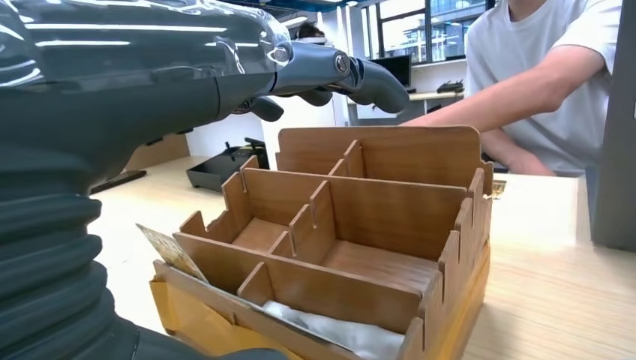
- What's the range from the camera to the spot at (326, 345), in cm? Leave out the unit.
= 14.1
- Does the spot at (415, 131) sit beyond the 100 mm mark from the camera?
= Yes
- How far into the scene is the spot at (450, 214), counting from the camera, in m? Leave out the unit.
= 0.195
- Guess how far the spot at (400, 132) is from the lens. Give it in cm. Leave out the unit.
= 24.5
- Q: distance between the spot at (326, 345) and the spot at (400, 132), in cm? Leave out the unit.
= 16.2
